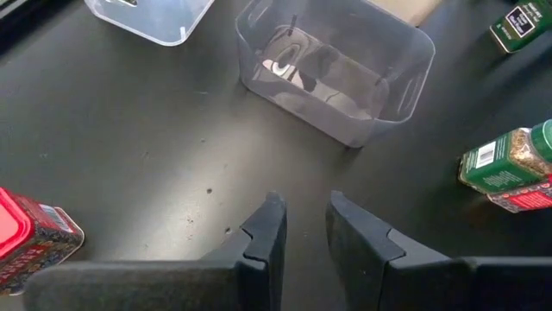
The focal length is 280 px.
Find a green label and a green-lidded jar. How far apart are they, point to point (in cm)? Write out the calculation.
Green label: at (489, 172), depth: about 32.4 cm
Green-lidded jar: at (509, 164), depth: about 29.9 cm
Gap across the image: about 1.0 cm
Depth gap = 32.4 - 29.9 = 2.5 cm
Total distance = sqrt(gap across the image^2 + depth gap^2) = sqrt(1.0^2 + 2.5^2) = 2.7 cm
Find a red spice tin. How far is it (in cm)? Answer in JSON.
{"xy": [40, 234], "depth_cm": 20.6}
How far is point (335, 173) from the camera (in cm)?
34.1
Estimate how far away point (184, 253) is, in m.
0.28
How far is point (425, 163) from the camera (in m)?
0.37
